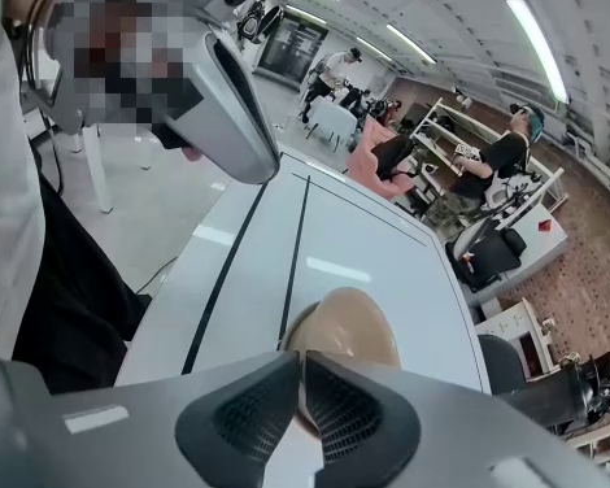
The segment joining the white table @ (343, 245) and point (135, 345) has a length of 11.6 in.
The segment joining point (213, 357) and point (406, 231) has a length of 20.2 in.
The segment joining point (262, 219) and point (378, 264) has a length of 8.3 in.
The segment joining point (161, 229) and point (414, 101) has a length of 233.6 in.
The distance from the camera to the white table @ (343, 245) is 12.6 in.
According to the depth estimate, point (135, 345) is 4.5 in from the camera.
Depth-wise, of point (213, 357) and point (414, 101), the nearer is point (213, 357).
